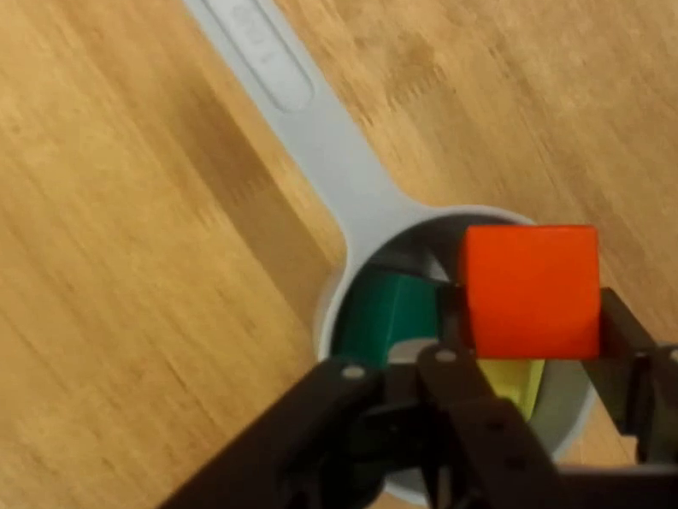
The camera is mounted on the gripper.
farther item, the green block at (391, 311) vs the orange block at (531, 293): The green block.
the green block at (391, 311) distance from the yellow block at (515, 380): 4.0 cm.
deeper object, the yellow block at (515, 380) vs point (6, 62): Point (6, 62).
which farther point (527, 248) vs point (20, 237): Point (20, 237).
